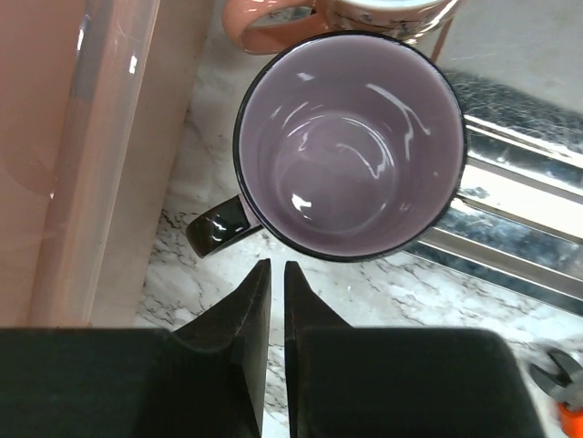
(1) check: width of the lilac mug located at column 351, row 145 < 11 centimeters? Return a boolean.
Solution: True
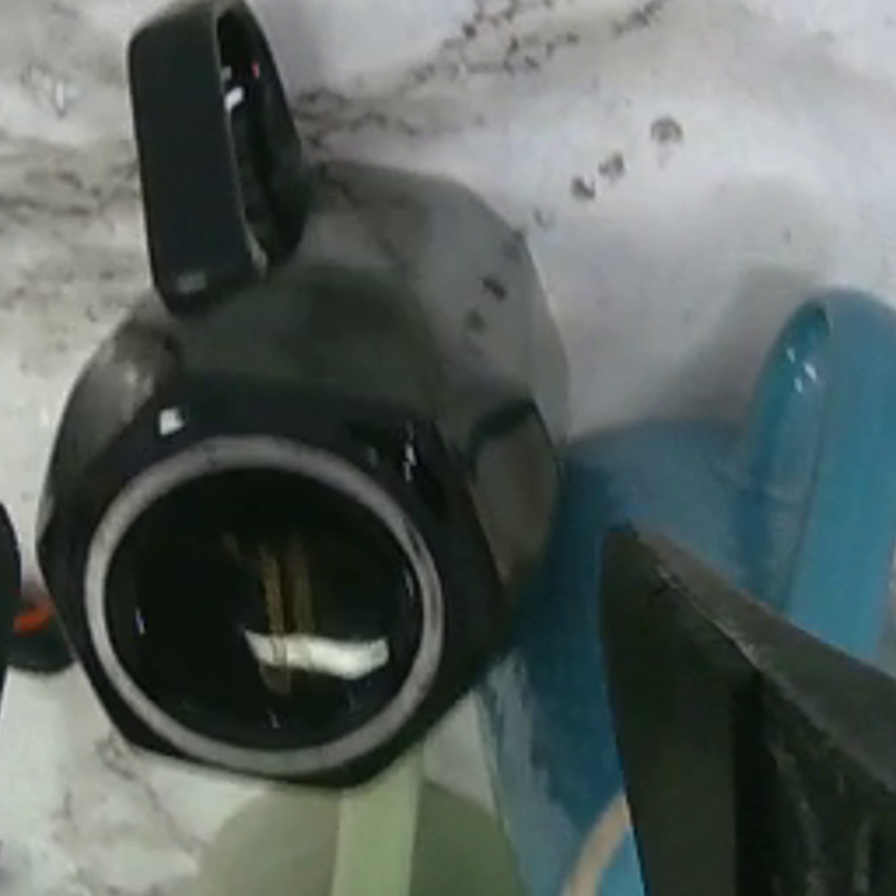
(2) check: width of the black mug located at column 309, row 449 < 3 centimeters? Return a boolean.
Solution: False
